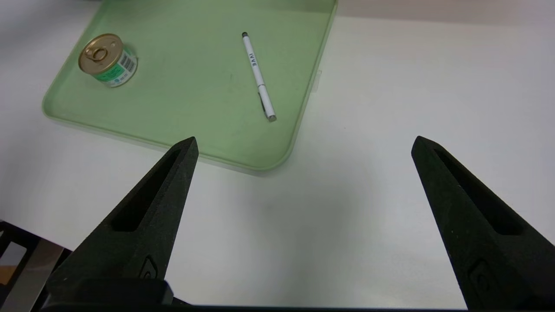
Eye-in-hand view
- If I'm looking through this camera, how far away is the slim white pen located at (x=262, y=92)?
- 32.6 centimetres
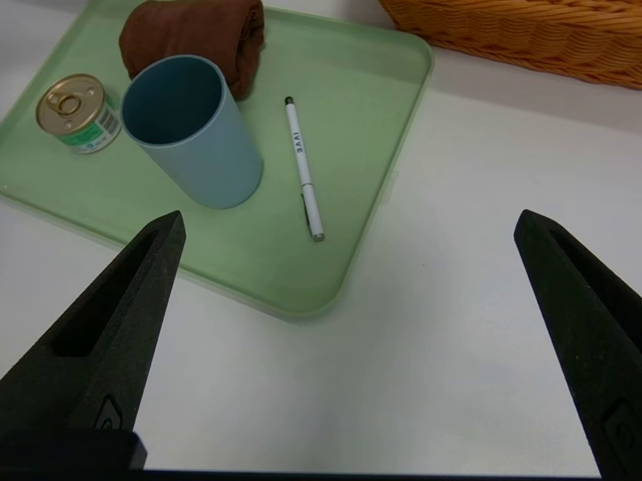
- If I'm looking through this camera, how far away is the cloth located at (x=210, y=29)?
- 34.7 centimetres
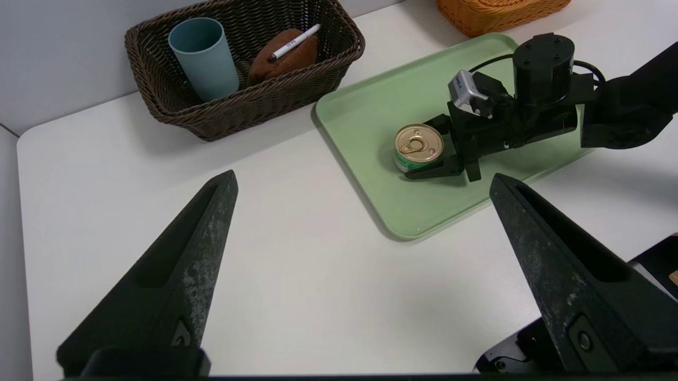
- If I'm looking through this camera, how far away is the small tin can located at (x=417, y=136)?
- 46.6 centimetres
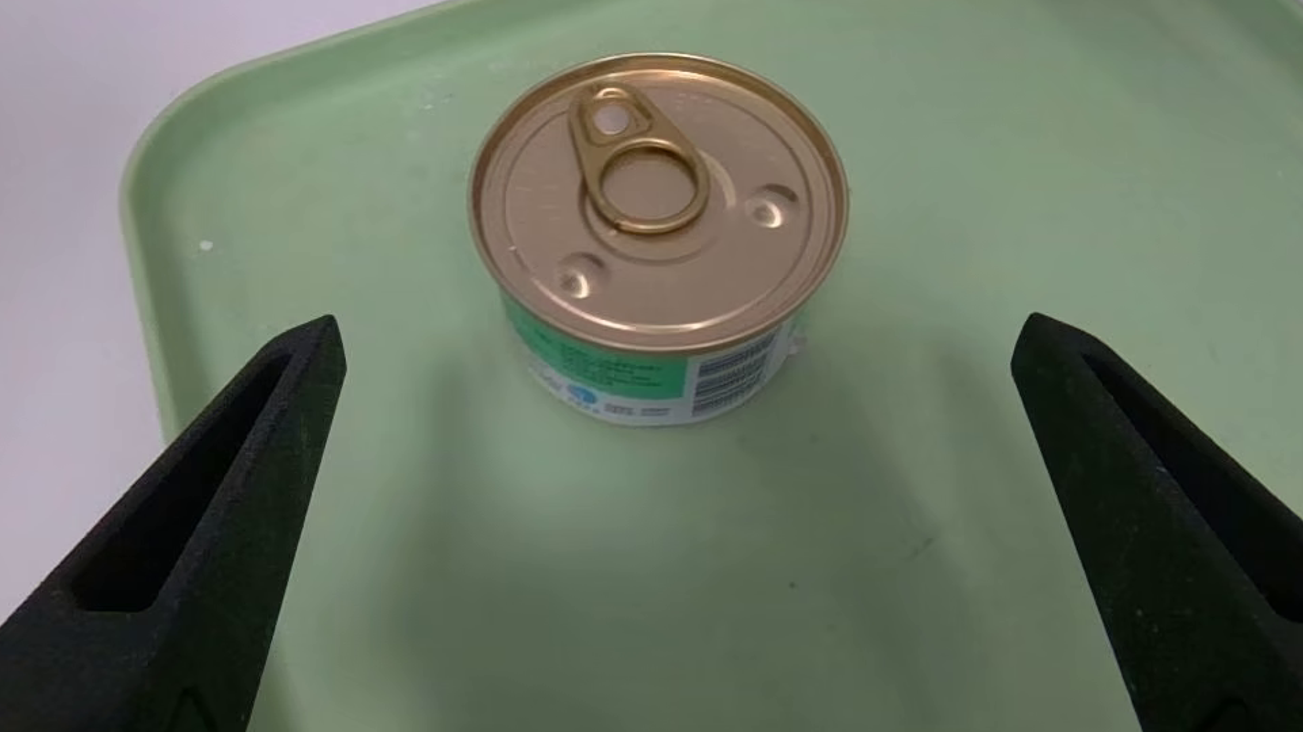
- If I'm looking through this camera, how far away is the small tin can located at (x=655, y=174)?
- 16.2 centimetres
